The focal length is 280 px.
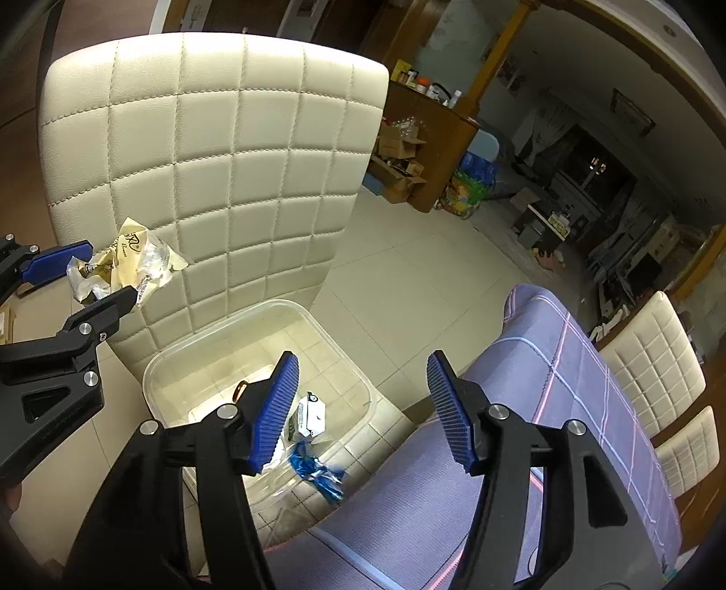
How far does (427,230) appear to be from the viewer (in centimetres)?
203.8

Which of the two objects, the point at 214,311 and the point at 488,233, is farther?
the point at 488,233

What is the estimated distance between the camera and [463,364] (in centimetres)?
131.5

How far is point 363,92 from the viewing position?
0.27 meters

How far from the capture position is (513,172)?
4.06 m

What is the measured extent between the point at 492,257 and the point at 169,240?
237.4 centimetres

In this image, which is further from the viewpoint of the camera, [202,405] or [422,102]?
[422,102]

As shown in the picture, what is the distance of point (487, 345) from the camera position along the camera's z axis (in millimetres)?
1472

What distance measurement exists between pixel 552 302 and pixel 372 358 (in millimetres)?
820

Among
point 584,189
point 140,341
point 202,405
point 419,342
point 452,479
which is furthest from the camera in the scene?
point 584,189

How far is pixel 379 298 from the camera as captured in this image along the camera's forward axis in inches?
54.83

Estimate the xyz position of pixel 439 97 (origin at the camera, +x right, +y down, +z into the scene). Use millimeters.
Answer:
(618, -1553, 1789)

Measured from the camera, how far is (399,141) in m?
1.82

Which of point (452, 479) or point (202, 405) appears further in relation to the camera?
point (202, 405)

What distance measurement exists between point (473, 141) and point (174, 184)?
8.571 feet

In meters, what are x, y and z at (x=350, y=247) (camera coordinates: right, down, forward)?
(-0.068, -0.246, 1.566)

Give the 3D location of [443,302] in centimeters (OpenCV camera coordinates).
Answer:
(46.3, 6.6, 156.0)

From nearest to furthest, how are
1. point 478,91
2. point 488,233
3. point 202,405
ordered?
point 202,405 → point 478,91 → point 488,233

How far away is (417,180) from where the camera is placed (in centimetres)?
199.7

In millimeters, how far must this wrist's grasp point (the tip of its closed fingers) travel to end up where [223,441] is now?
78

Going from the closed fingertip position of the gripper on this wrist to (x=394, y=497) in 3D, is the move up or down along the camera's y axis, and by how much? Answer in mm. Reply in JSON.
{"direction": "down", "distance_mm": 119}

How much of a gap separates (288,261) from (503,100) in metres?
4.64

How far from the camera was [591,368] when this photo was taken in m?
0.36

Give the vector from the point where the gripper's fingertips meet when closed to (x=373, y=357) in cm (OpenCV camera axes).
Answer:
(4.5, 24.3, 102.8)

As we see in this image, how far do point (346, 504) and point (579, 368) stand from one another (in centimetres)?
40.7

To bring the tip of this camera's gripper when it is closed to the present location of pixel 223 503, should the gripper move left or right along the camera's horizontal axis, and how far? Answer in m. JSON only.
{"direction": "left", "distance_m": 0.032}

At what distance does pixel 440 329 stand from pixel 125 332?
137.2 cm
